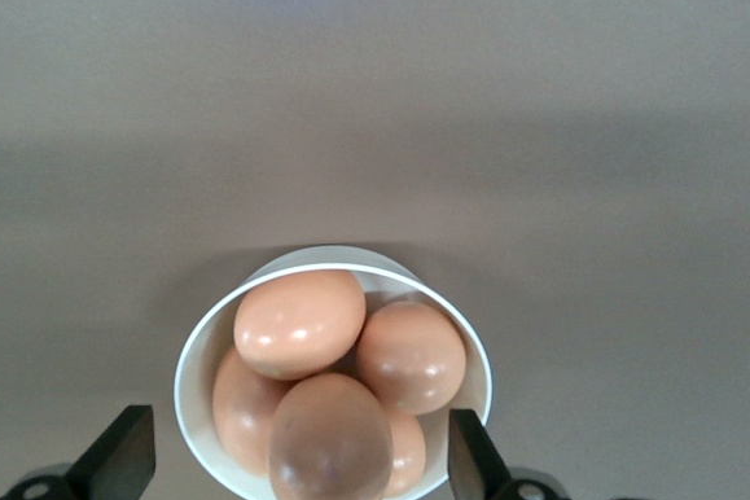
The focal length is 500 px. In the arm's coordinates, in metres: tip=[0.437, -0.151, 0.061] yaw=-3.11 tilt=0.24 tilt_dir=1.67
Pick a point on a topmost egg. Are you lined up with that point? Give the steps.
Topmost egg: at (329, 451)
Spot straight below the gripper: (305, 418)
Error right in the picture ≈ 0.008 m
Error up in the picture ≈ -0.005 m
Picture right, in the arm's axes = (cos(yaw), sin(yaw)) = (cos(-3.11), sin(-3.11)) = (-1.000, -0.032)
Picture up, in the arm's axes = (-sin(yaw), cos(yaw)) = (0.032, -1.000)
Move = error right × picture right + error up × picture up = 0.008 × (-1.000, -0.032) + (-0.005) × (0.032, -1.000) = (-0.008, 0.005) m
Goal = tip + move = (0.437, -0.151) + (-0.008, 0.005) = (0.429, -0.146) m
Length of the move = √((-0.008)² + 0.005²) = 0.009 m
Lined up (within 0.02 m)? 0.009 < 0.02, so yes
